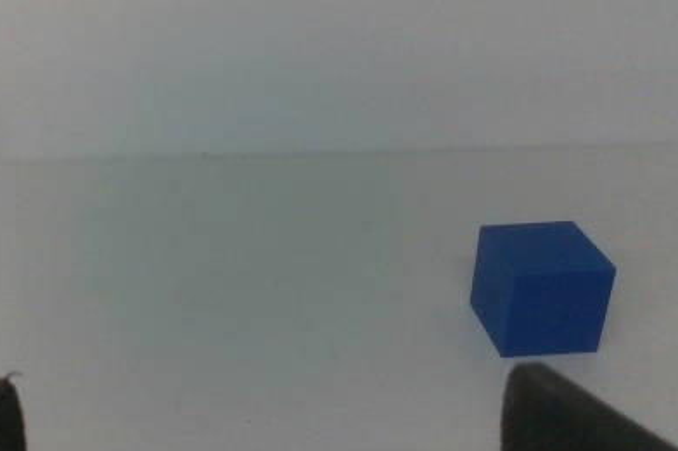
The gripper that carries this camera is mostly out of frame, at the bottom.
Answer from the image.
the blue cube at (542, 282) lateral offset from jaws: 5.7 in to the right
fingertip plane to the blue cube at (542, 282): 9.6 in
